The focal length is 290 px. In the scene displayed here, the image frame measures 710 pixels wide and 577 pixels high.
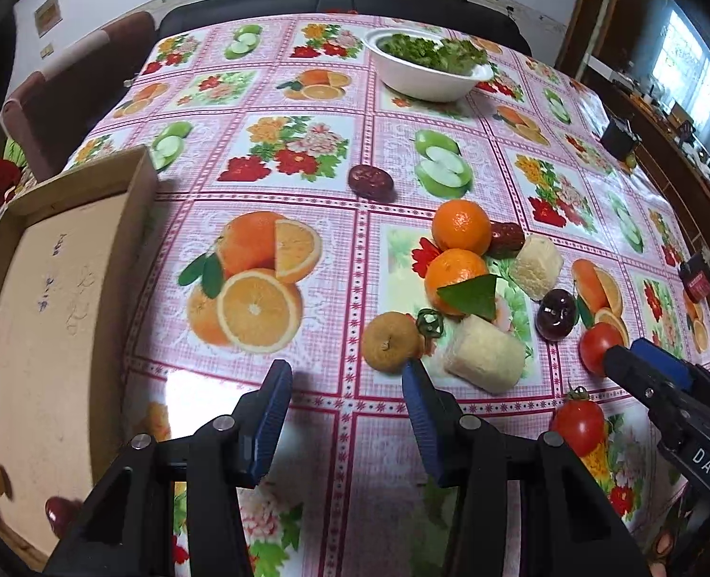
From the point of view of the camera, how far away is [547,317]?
5.54 inches

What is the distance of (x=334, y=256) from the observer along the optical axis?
0.545 ft

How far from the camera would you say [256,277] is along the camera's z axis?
15.6cm

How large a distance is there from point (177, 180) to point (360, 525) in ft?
0.84

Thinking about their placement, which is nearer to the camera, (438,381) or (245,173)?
(438,381)

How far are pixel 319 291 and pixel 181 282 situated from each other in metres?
0.08

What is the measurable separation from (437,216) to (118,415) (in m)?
0.20

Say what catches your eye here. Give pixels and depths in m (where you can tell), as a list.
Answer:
- cardboard box (53, 312)
- small brown pear-like fruit (391, 341): 0.125 m
- green leaf (472, 295): 0.127 m
- dark plum-like fruit (556, 314): 0.137 m

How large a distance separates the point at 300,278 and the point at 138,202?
12.3 cm

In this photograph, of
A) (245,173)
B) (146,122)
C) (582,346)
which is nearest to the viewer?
(582,346)

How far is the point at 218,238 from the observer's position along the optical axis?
0.17 m

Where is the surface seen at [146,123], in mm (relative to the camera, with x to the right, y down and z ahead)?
(-233, -188, 227)

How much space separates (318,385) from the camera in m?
0.13

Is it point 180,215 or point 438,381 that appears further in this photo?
point 180,215

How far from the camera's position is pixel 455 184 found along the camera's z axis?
20.5 cm

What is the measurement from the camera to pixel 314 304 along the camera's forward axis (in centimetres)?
15.1

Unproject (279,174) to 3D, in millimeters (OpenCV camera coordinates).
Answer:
(-54, -83, 196)

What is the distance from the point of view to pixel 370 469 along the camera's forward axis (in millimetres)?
115
